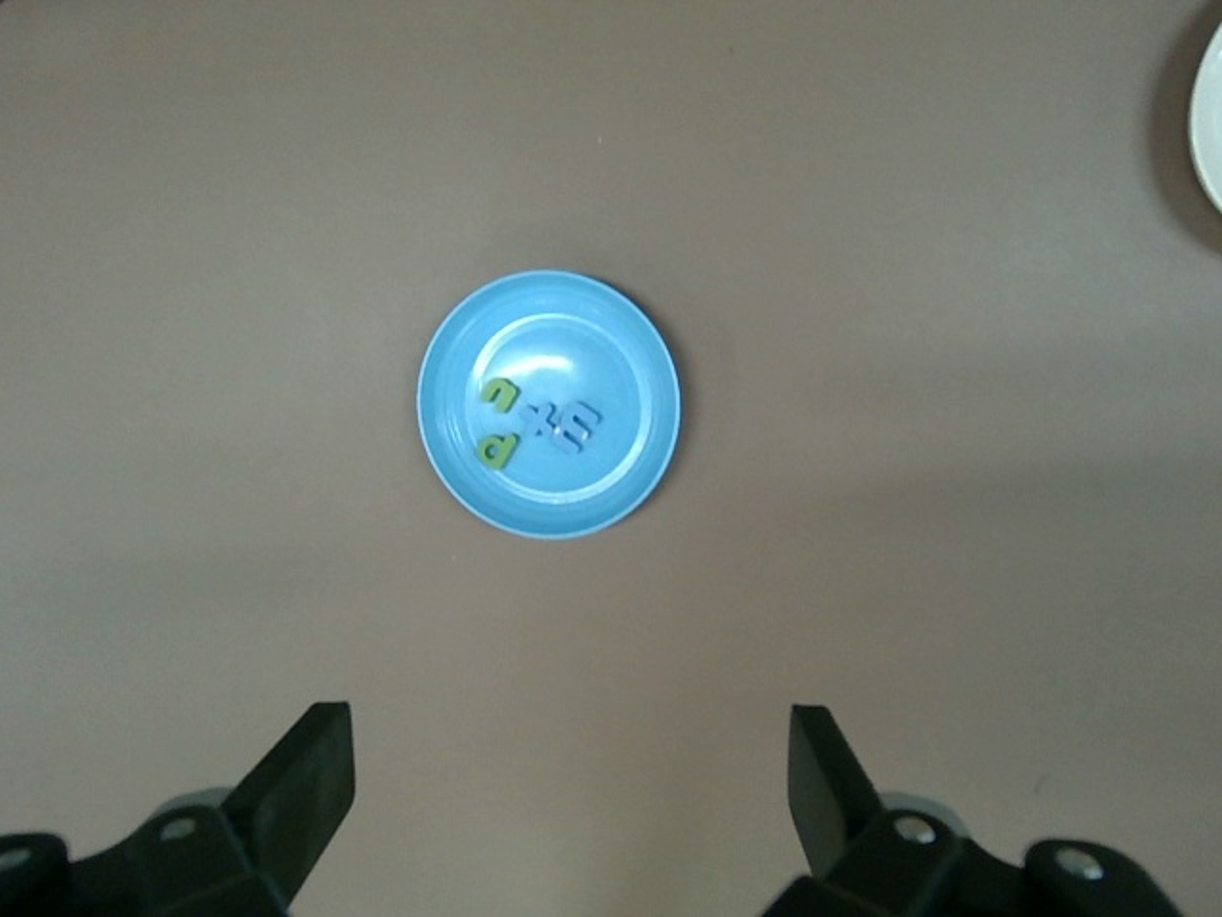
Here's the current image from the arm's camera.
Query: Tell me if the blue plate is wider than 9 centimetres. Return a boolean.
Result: True
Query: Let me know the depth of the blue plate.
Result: ~56.9 centimetres
